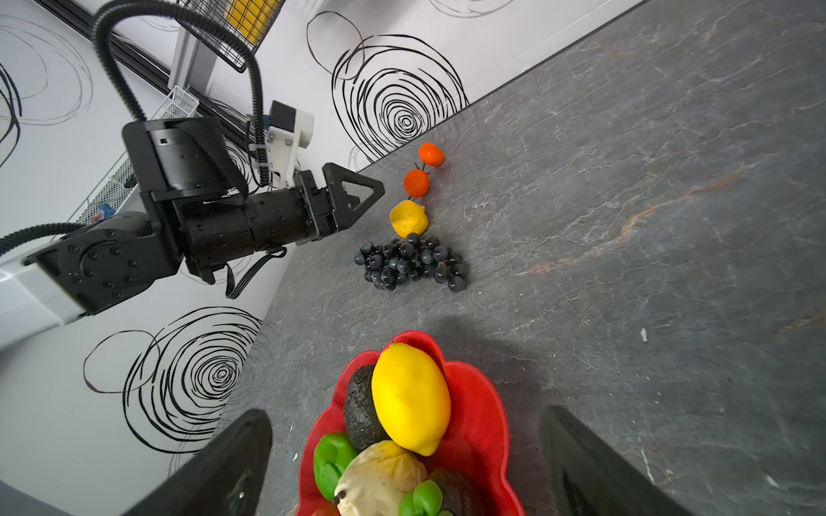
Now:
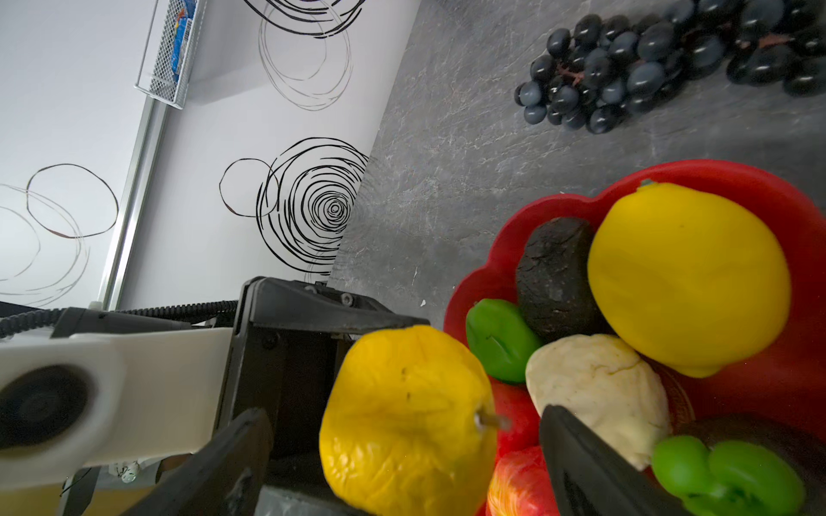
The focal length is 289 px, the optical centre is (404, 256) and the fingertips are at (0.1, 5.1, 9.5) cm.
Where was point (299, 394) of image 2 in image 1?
out of view
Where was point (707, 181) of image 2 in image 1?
[415, 341]
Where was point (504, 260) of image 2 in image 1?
[341, 401]
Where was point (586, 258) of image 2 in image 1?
[370, 389]
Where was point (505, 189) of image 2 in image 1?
[355, 346]
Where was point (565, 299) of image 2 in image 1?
[365, 420]
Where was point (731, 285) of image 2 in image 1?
[416, 394]
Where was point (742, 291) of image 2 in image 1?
[421, 396]
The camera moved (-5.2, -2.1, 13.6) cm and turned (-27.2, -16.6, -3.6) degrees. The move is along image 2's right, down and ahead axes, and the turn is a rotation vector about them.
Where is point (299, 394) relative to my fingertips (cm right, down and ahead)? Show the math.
Same point in image 1: out of view, so can't triangulate
Depth ≈ 14.6 cm
Right of the camera ≈ -5.3 cm
Down from the camera ≈ 6.5 cm
From the fingertips = (right, down, depth) - fingertips = (-5.3, 6.5, 14.6) - (0.1, 5.1, 9.5) = (-5.4, 1.4, 5.1) cm
Between the fingers? no
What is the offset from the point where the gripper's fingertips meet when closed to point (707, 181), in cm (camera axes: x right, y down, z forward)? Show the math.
Same point in image 1: (415, 341)
Lens distortion: small
Without the rotation = (415, 341) rotated by (27.2, 16.6, 3.6) degrees = (501, 204)
Disparity in x = 501 - 707 = -206 px
Pixels from centre = 501 - 404 = 97 px
Depth = (focal length * move right - pixels from centre * move ahead) / disparity = (289 * (-5.2) - 97 * 13.6) / (-206) = (-1502.8 - 1319.2) / (-206) = -2822 / (-206) = 13.7 cm
Right of the camera ≈ 14.4 cm
Down from the camera ≈ -3.4 cm
From the fingertips = (right, down, depth) - fingertips = (14.4, -3.4, 13.7) - (0.1, 5.1, 9.5) = (14.3, -8.5, 4.2) cm
Between the fingers? no
